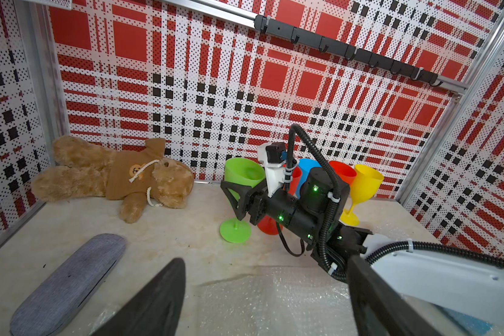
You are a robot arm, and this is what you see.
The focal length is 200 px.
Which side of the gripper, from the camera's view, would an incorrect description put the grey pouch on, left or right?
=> Right.
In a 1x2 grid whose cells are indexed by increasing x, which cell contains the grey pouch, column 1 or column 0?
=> Column 0.
